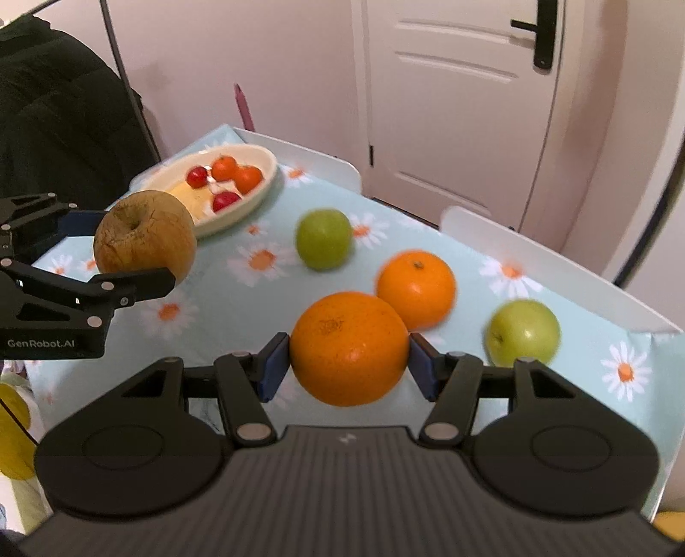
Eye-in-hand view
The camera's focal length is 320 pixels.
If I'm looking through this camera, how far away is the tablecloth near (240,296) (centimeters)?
27.0cm.
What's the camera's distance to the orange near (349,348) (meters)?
0.118m or so.
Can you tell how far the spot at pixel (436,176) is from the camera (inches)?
About 51.0in from the camera.
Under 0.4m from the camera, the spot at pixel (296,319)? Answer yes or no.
Yes
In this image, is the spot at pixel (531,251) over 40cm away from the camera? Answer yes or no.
No
